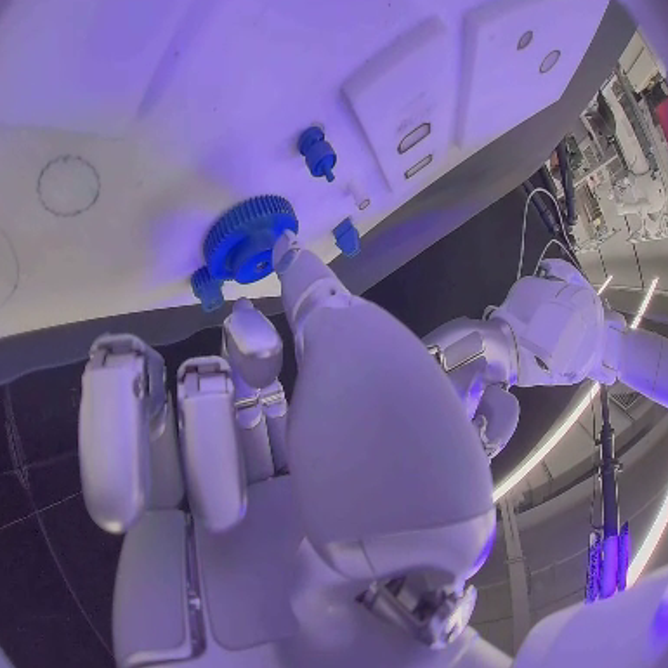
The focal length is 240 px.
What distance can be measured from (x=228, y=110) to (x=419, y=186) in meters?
0.19

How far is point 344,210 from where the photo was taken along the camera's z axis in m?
0.18

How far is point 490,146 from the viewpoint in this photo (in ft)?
0.63

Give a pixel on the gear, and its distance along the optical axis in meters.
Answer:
(247, 238), 0.118 meters

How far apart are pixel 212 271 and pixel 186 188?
0.162ft

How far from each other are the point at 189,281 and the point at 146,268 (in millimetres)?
42

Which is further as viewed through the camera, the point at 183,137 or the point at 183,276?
the point at 183,276

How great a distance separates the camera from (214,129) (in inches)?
2.58

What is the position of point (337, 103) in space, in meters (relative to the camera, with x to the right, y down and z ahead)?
(0.003, -0.082, 0.085)

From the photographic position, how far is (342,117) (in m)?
0.09

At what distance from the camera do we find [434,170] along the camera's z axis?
0.18 metres

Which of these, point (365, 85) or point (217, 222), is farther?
point (217, 222)

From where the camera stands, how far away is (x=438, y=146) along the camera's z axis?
5.58 inches

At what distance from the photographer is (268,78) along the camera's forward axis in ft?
0.20

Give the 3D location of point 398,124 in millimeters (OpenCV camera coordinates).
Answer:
(36, -90, 105)

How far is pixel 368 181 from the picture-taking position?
159mm

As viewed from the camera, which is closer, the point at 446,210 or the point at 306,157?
the point at 306,157

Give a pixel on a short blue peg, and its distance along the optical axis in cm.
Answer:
(316, 153), 9.4 cm

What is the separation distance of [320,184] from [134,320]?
15.4 centimetres
